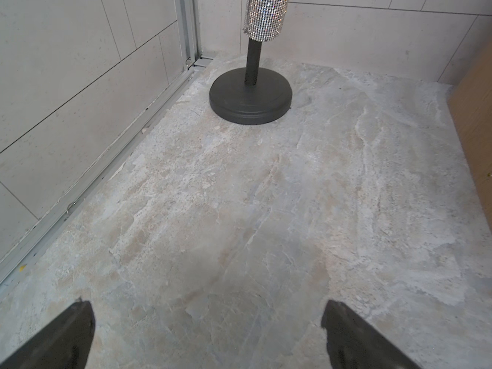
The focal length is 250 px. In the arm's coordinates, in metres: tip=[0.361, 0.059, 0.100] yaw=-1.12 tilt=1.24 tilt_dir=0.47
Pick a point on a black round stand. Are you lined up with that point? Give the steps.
Black round stand: at (250, 93)
Where the gripper would land if it went straight down: (220, 354)
Gap right in the image ≈ 0.048 m
Gap up in the image ≈ 0.264 m
Image right, in the arm's axes = (cos(yaw), sin(yaw)) = (cos(-1.12), sin(-1.12)) = (0.436, -0.900)
Image up, in the arm's axes = (-sin(yaw), cos(yaw)) = (0.900, 0.436)
Move = gap right × image right + gap up × image up = 0.048 × (0.436, -0.900) + 0.264 × (0.900, 0.436) = (0.259, 0.072) m
Goal = tip + move = (0.361, 0.059) + (0.259, 0.072) = (0.620, 0.131) m
Distance to move = √(0.259² + 0.072²) = 0.269 m
Lined up (within 0.02 m)? 0.269 ≥ 0.02, so no
